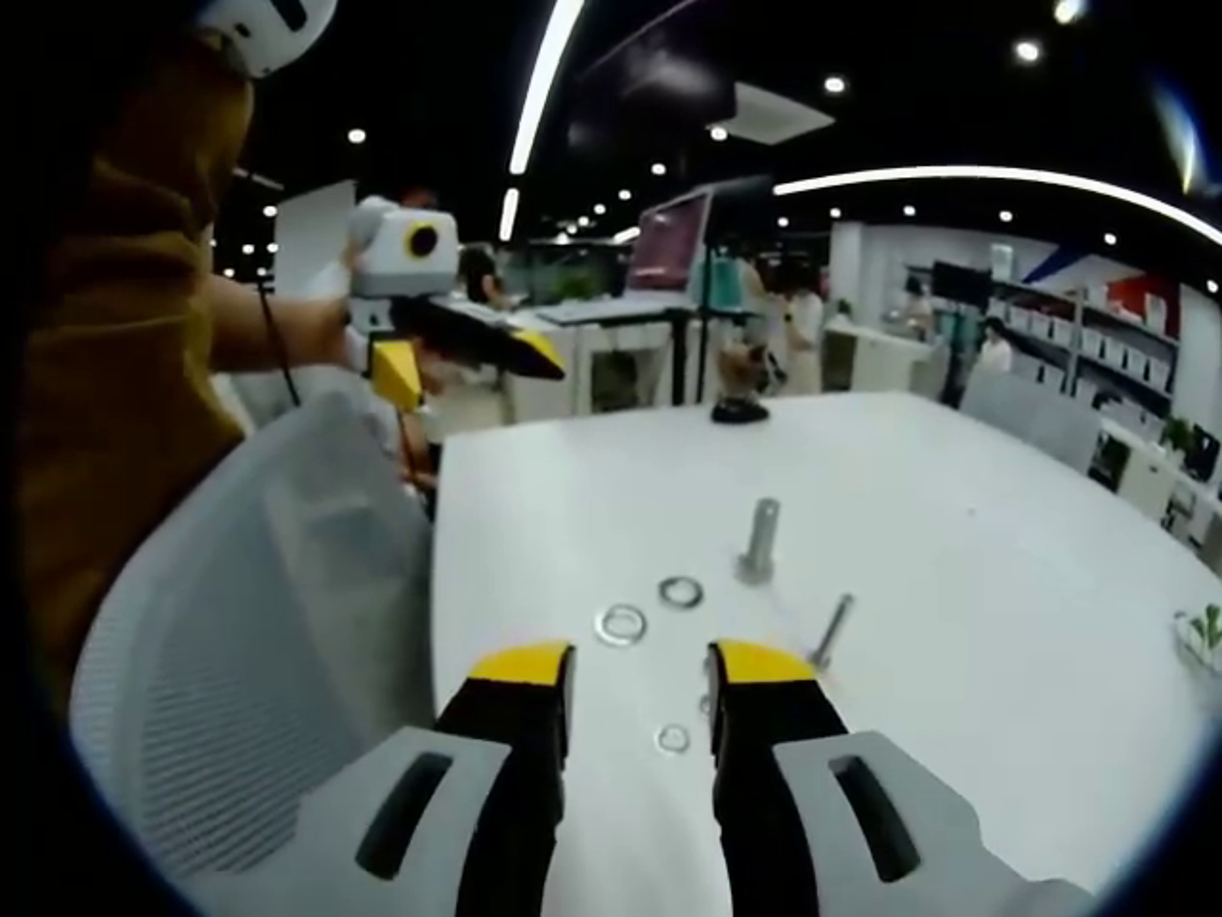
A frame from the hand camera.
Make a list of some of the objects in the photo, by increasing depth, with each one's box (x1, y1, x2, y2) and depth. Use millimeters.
- metal washer: [655, 724, 691, 755]; 182 mm
- metal washer: [594, 604, 647, 648]; 263 mm
- metal washer: [659, 575, 705, 611]; 293 mm
- metal bolt: [737, 499, 781, 585]; 295 mm
- computer monitor: [626, 189, 710, 294]; 797 mm
- white desk: [825, 325, 947, 397]; 2459 mm

